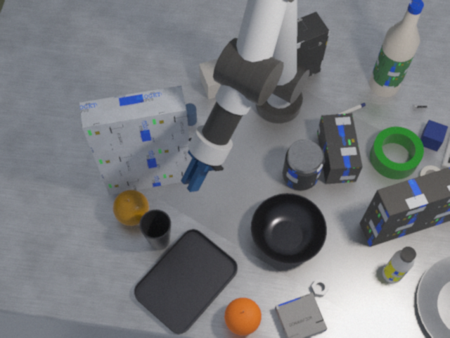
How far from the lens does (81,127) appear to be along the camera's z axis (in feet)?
5.14

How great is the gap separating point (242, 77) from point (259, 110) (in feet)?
1.50

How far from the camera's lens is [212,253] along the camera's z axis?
1.43m

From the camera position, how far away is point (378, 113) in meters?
1.58

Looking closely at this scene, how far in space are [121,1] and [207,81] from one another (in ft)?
1.23

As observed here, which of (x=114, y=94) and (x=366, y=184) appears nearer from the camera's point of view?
(x=366, y=184)

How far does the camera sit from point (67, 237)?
1447mm

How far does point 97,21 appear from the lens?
1703mm

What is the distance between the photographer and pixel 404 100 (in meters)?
1.60

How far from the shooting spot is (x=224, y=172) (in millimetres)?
1516

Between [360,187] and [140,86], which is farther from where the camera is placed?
[140,86]

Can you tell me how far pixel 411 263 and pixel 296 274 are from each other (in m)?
0.25

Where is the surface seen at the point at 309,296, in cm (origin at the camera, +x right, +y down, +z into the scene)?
(17.7, 26.7, 136.4)

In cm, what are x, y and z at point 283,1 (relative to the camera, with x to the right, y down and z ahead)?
(9.6, -27.5, 107.0)

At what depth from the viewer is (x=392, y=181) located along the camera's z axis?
59.33 inches

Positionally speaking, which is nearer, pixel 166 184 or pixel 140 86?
pixel 166 184

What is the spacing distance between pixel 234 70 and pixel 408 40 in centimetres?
50.3
